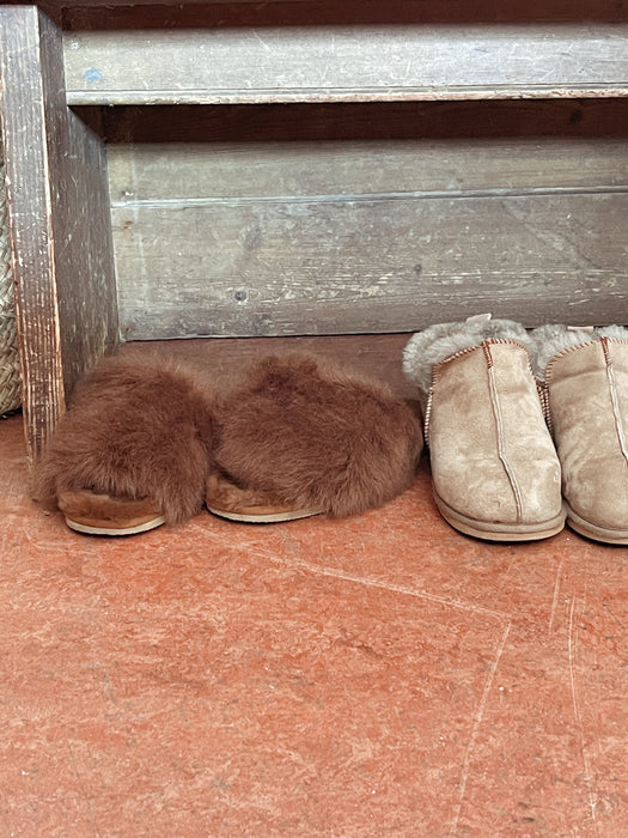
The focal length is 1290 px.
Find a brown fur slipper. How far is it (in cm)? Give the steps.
Pixel: (311, 443)
Edge pixels: (215, 455), (419, 429)
Apparent size = √((419 - 215)² + (455 - 429)²) = 206 px
Real size ≈ 15.8 cm
Distance from the camera = focal length · real size / apparent size = 1290 · 15.8 / 206 = 98.9 cm
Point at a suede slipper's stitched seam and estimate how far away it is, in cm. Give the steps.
Pixel: (501, 430)
Edge pixels: (485, 341), (520, 521)
Apparent size = √((520 - 485)² + (521 - 341)²) = 183 px
Real size ≈ 14.0 cm
Distance from the camera = focal length · real size / apparent size = 1290 · 14.0 / 183 = 98.7 cm
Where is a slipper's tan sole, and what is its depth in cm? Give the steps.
Pixel: (499, 527)
Edge pixels: (440, 514), (558, 533)
Apparent size = √((558 - 440)² + (533 - 514)²) = 120 px
Real size ≈ 8.7 cm
Distance from the camera = focal length · real size / apparent size = 1290 · 8.7 / 120 = 93.5 cm
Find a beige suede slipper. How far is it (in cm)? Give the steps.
Pixel: (487, 430)
Edge pixels: (453, 325), (518, 540)
Apparent size = √((518 - 453)² + (540 - 325)²) = 225 px
Real size ≈ 17.1 cm
Distance from the camera = focal length · real size / apparent size = 1290 · 17.1 / 225 = 98.0 cm
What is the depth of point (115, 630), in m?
0.858
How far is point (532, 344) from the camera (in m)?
1.053
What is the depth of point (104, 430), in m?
0.972
